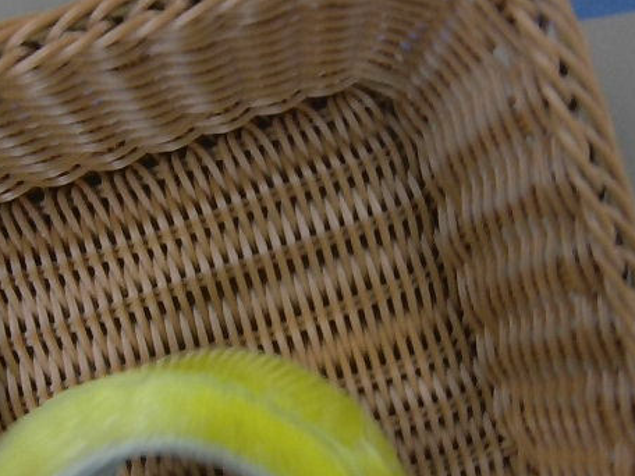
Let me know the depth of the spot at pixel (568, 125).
19.5 centimeters

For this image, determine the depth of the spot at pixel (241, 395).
15.1 centimeters

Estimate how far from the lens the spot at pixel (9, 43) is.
18.2 centimeters

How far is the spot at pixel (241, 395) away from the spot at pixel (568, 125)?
12.4 centimeters

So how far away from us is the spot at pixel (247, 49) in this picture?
20.9 centimeters

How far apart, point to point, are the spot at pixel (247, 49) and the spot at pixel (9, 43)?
7.1 centimeters

